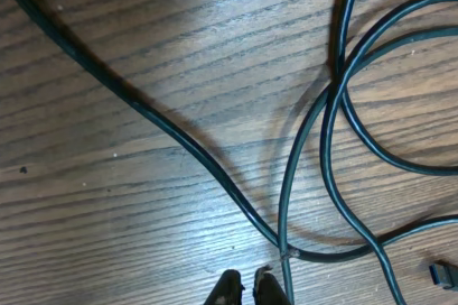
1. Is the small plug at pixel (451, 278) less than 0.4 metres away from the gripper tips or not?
Yes
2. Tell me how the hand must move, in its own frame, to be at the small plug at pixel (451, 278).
0.123 metres to the right, 0.091 metres down, 0.098 metres forward
